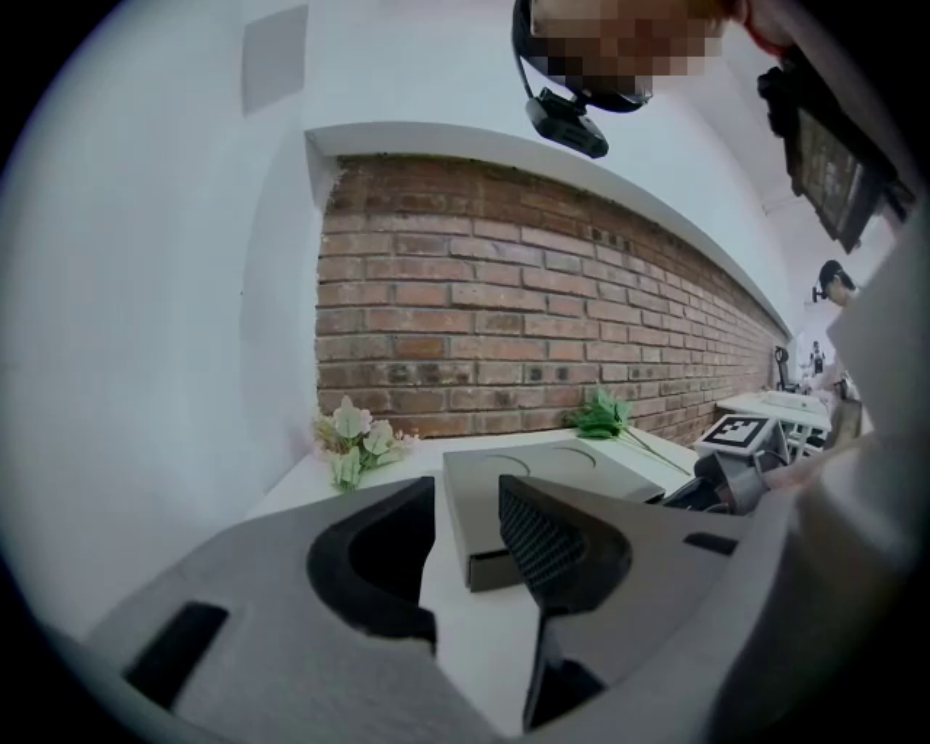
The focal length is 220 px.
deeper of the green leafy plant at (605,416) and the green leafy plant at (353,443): green leafy plant at (605,416)
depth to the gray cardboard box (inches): 10.1
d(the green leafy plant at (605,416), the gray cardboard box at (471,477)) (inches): 15.3
